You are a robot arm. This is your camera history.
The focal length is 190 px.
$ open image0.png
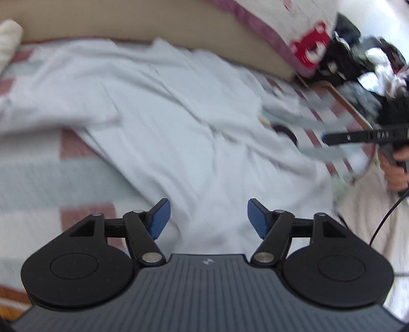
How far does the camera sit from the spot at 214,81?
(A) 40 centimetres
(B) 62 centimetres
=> (A)
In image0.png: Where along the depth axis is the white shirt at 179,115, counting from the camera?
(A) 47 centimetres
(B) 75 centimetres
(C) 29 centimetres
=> (C)
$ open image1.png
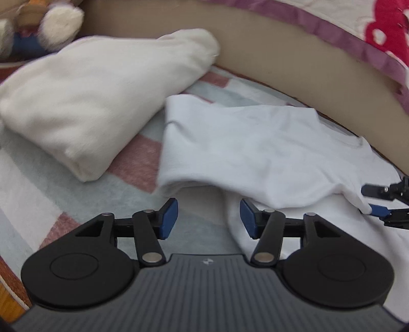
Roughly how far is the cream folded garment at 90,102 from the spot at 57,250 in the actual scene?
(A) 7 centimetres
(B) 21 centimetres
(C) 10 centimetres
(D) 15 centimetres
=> (D)
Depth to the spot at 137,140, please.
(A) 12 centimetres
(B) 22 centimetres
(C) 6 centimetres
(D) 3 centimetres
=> (B)
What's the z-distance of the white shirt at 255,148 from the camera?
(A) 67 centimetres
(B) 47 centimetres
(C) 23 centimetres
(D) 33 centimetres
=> (C)
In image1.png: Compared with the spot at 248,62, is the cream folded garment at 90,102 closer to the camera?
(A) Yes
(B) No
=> (A)
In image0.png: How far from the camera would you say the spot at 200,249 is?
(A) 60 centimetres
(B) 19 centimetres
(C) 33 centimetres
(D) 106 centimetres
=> (B)
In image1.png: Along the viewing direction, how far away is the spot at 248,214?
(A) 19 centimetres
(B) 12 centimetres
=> (B)
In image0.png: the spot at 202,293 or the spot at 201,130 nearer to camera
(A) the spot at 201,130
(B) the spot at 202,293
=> (B)
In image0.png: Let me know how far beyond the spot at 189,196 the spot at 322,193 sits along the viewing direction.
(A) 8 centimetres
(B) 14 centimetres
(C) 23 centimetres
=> (B)
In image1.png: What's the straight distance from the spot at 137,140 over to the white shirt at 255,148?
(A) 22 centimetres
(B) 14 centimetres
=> (B)
